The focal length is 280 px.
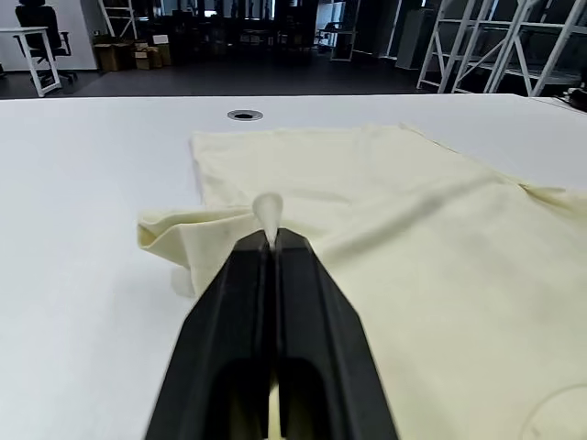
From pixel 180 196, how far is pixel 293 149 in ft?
0.553

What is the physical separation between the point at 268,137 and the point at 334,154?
0.334 feet

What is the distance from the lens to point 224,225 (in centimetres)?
13.8

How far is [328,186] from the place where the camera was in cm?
28.6

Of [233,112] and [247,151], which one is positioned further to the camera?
[233,112]

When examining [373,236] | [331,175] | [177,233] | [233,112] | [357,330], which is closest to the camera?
[357,330]

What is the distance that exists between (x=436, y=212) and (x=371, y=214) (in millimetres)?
62

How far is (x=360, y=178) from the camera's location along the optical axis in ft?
1.012

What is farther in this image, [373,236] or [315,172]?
[315,172]

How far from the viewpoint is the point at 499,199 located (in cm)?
27.2

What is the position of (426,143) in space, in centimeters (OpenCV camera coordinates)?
(20.4, -13.7, 42.6)

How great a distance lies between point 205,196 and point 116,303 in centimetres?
12.6

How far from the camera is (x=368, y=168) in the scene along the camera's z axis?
337 mm

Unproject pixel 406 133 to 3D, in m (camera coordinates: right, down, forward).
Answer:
(0.190, -0.168, 0.468)

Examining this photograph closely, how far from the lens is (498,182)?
307 mm

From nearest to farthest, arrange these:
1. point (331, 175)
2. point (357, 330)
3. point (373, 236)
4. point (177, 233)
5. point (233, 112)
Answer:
point (357, 330), point (177, 233), point (373, 236), point (331, 175), point (233, 112)

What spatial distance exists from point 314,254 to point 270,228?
33 millimetres

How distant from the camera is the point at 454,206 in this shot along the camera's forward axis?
258mm

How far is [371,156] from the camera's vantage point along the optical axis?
1.220ft

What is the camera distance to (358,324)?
6.2 centimetres

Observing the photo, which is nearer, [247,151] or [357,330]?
[357,330]

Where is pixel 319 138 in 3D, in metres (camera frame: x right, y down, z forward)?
(0.038, -0.138, 0.408)

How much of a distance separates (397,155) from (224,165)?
0.231m
